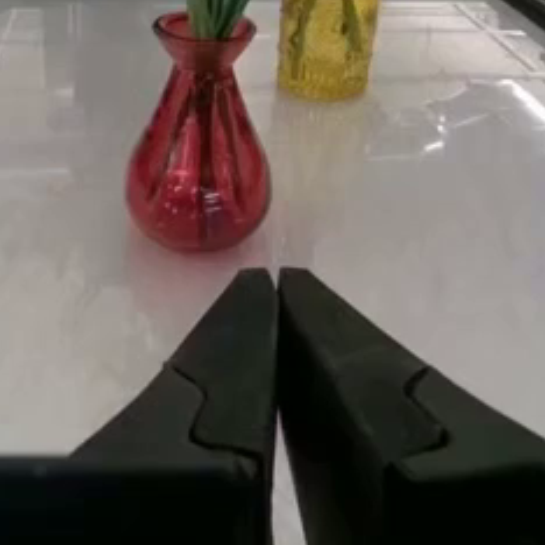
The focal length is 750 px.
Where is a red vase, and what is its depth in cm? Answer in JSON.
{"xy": [196, 173], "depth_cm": 33.1}
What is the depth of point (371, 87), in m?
0.53
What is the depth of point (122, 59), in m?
0.54
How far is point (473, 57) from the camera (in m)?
0.58
